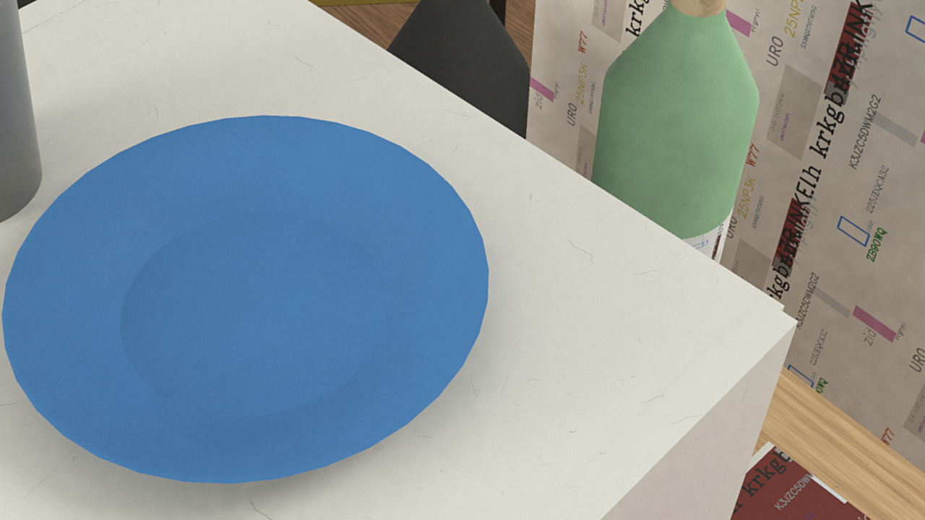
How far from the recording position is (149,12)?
2.074 feet

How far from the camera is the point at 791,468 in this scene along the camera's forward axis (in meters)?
0.790

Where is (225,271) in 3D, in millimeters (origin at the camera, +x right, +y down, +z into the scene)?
(-97, 5, 512)

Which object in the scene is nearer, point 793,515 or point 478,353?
point 478,353

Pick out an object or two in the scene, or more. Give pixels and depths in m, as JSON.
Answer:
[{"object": "plate", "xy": [245, 299], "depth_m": 0.503}]

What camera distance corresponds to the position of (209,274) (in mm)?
511

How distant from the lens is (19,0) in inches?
40.16

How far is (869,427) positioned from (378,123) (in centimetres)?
87.3

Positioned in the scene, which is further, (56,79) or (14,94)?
(56,79)

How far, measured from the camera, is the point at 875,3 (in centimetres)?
100.8

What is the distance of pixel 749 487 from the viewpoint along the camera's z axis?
0.780 metres

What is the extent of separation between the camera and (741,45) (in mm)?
1146

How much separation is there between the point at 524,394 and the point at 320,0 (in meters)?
1.544

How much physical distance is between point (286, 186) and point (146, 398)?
118mm

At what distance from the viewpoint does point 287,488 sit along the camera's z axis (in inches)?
17.70

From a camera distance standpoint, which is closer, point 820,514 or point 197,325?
point 197,325

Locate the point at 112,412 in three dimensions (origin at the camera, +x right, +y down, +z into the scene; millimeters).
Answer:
(-127, 56, 454)

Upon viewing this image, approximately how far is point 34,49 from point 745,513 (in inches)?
19.26
